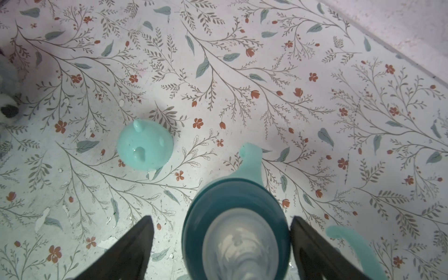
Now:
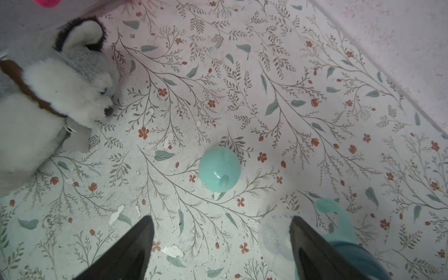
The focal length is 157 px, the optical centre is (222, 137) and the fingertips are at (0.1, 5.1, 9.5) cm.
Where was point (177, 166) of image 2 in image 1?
[103, 154]
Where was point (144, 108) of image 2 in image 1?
[58, 100]
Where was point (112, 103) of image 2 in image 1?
[13, 102]
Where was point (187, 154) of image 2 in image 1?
[113, 139]
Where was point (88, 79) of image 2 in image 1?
out of view
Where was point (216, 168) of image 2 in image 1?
[129, 144]
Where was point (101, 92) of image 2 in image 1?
out of view
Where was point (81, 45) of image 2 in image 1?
out of view
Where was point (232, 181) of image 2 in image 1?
[153, 154]
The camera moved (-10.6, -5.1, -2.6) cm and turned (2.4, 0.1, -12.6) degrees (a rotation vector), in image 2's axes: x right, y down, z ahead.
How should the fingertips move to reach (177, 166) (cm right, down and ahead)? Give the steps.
In image 1: (103, 154)
Lens distortion: small
With the camera's turn undone = (103, 154) rotated by (-2.4, -0.1, 12.6) degrees = (101, 134)
Disparity in x = 101 - 177 = -76 px
Pixels from centre = 101 - 222 = -121 px
Depth = (focal length · move right - pixels from centre · move ahead) / disparity = (157 · (-10.6) - (-121) · (-2.6)) / (-76) = (-1664.2 - 314.6) / (-76) = -1978.8 / (-76) = 26.0 cm
Right of the camera ≈ -7.5 cm
Down from the camera ≈ 4.6 cm
From the fingertips = (right, down, depth) - fingertips = (-7.5, 4.6, 26.0) - (0.1, 5.1, 9.5) = (-7.6, -0.5, 16.5) cm
Between the fingers? no
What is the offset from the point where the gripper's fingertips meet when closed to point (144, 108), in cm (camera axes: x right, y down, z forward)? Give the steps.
In image 1: (58, 100)
Lens distortion: small
With the camera's turn undone = (58, 100) rotated by (-2.4, -0.1, 12.6) degrees = (71, 72)
Disparity in x = 71 - 144 = -73 px
Pixels from centre = 71 - 222 = -151 px
Depth = (focal length · move right - pixels from centre · move ahead) / disparity = (157 · (-10.6) - (-151) · (-2.6)) / (-73) = (-1664.2 - 392.6) / (-73) = -2056.8 / (-73) = 28.2 cm
Right of the camera ≈ -13.9 cm
Down from the camera ≈ -4.8 cm
From the fingertips = (right, down, depth) - fingertips = (-13.9, -4.8, 28.2) - (0.1, 5.1, 9.5) = (-14.0, -9.9, 18.7) cm
Between the fingers? no
